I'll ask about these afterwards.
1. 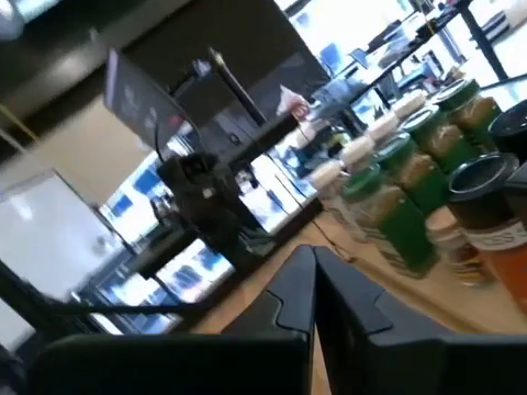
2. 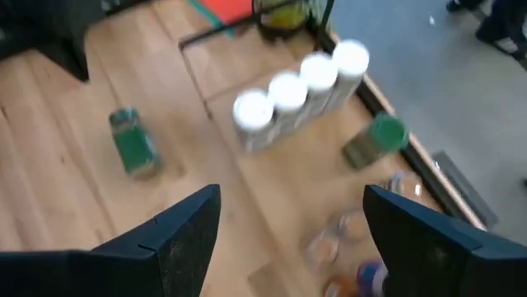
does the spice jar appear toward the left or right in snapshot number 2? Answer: left
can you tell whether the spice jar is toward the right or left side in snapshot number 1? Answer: right
